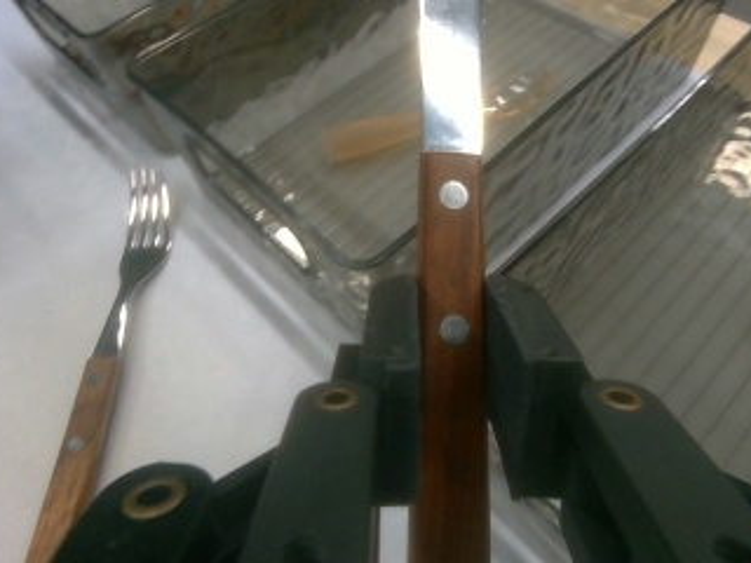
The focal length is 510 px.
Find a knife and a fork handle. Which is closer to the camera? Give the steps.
Knife: at (449, 514), depth ~ 8.2 cm
Fork handle: at (78, 458), depth ~ 19.8 cm
Depths: 8.2 < 19.8
Answer: knife
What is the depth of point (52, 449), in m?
0.211
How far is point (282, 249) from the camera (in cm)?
21.9
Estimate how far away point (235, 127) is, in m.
0.275
